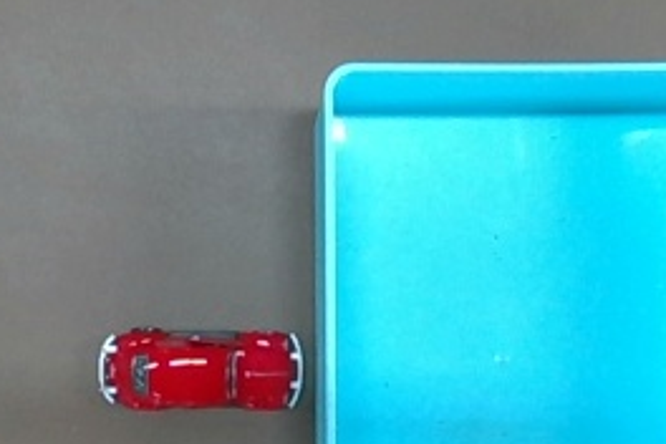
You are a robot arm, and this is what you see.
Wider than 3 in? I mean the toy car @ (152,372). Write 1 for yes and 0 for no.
0

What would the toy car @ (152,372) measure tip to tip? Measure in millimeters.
It's 116 mm long.

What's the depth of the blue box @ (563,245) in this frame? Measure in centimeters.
Looks like 58.2 cm.

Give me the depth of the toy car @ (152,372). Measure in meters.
Around 0.544 m.

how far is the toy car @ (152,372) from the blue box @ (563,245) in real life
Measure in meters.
About 0.257 m apart.

